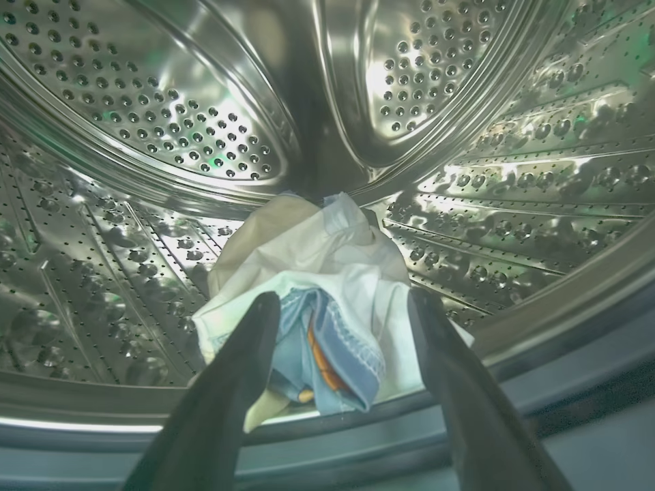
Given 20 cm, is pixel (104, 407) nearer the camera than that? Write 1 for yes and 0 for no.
1
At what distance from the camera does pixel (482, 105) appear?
roughly 30.3 cm
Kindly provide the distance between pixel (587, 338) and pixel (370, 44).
roughly 28.1 cm
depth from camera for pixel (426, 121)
roughly 33.3 cm
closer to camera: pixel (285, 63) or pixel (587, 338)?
pixel (587, 338)
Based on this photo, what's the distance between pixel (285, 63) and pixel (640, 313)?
roughly 29.6 cm
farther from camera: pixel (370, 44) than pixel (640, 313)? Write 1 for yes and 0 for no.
1
